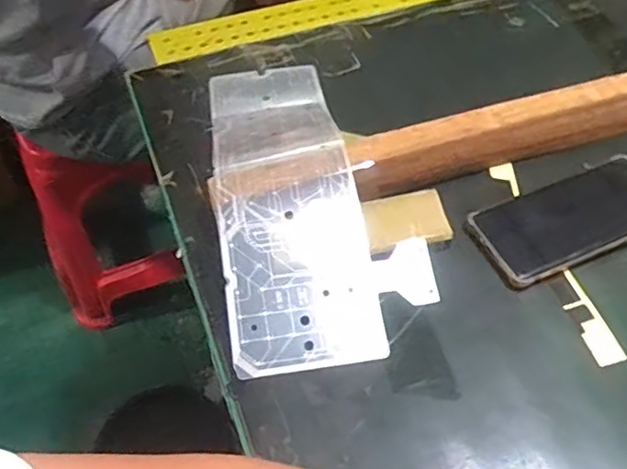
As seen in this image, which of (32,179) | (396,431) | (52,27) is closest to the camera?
(396,431)

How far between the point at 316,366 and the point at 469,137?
0.242 meters

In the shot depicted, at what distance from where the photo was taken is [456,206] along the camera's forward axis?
0.517 meters

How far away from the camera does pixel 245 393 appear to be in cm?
43.3

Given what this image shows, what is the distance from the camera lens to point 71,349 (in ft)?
4.397

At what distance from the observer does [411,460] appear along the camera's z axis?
404 millimetres

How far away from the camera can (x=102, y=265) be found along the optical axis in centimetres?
123.4

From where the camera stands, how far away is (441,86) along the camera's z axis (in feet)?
2.475

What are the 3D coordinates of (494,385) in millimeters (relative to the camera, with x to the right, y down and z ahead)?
(125, 105, 435)

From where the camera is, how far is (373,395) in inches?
16.95

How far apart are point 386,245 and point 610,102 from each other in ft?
0.857

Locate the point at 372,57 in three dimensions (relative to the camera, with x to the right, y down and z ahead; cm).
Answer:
(6.7, -20.2, 71.8)

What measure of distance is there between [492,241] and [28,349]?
1.151 m

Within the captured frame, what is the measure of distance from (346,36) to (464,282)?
0.346 m

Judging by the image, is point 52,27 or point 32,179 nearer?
point 52,27

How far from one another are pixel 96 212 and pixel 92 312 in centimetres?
23.8

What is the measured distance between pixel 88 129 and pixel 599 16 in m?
0.717

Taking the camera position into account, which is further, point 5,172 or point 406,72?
point 5,172

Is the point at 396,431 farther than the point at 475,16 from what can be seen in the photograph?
No

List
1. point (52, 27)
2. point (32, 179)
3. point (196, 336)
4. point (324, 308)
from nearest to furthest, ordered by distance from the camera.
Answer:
point (324, 308)
point (52, 27)
point (32, 179)
point (196, 336)

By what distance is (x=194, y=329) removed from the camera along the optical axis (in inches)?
52.94

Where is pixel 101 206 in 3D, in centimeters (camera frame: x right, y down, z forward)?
(-39.4, -5.3, 116.8)

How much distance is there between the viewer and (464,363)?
445 mm
